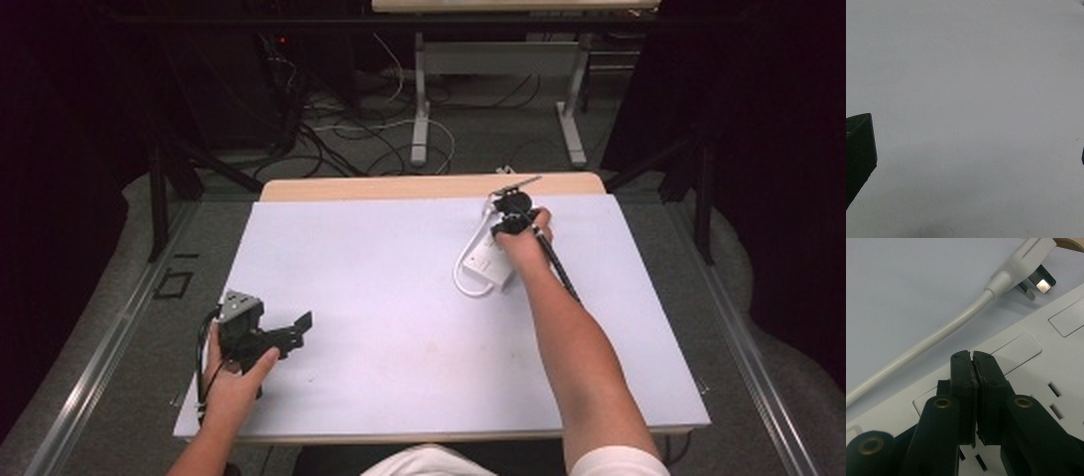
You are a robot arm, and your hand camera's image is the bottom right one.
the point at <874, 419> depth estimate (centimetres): 10.5
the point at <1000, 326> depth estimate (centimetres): 15.1
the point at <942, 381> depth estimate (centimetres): 8.9
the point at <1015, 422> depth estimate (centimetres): 6.3
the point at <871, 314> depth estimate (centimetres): 15.6
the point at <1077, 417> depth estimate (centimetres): 10.5
